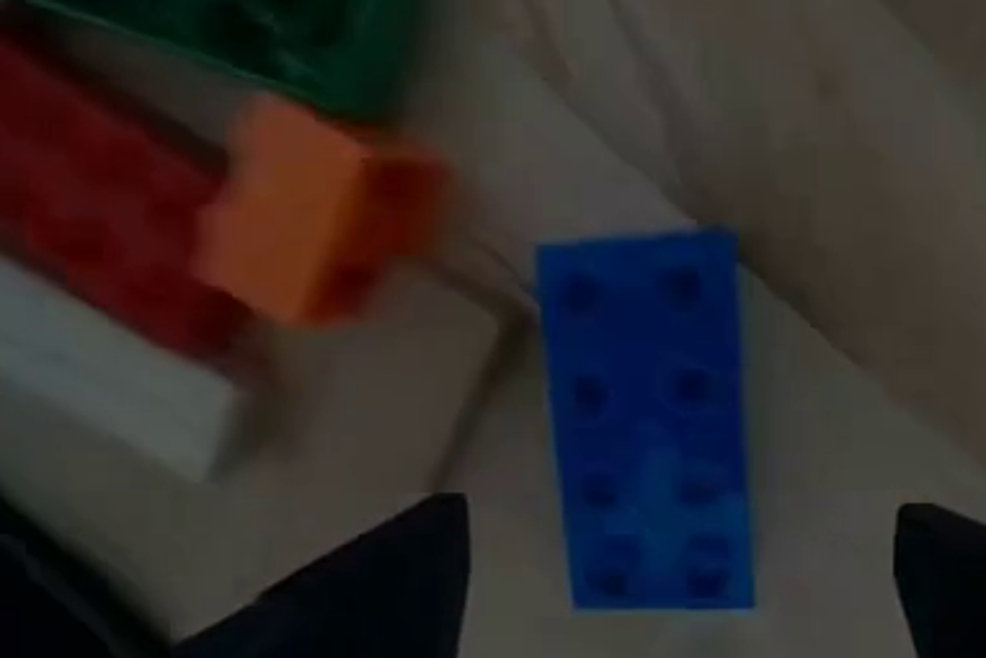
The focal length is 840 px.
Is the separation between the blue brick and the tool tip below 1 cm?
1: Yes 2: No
2
